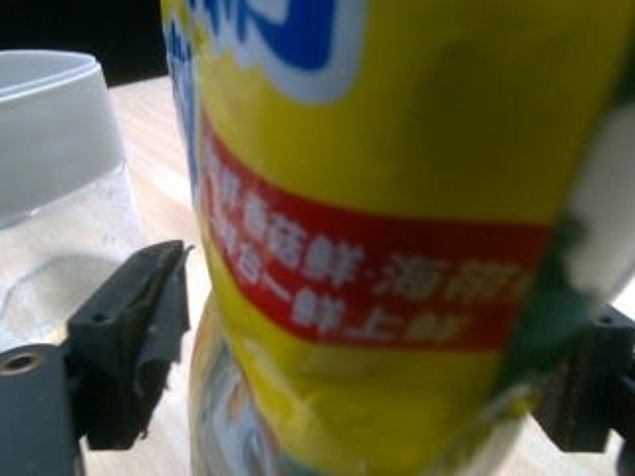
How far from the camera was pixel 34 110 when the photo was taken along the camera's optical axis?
0.121 m

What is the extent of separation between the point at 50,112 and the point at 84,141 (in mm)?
15

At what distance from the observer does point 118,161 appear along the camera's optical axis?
156mm

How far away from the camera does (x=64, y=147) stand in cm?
13.1

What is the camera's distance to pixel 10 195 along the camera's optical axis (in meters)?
0.124

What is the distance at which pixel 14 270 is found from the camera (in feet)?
0.490

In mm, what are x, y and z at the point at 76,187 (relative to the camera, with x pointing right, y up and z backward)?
(-81, 17, -139)

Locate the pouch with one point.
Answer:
[383, 199]

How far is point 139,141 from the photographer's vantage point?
33.7 cm

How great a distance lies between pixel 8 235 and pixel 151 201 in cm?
13.0

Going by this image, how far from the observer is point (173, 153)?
0.316 m

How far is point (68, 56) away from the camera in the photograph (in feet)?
0.526

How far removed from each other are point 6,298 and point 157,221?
0.311 feet

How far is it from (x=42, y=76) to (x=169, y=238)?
0.096m

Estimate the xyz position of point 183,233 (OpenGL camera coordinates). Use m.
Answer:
(-0.074, 0.003, -0.232)
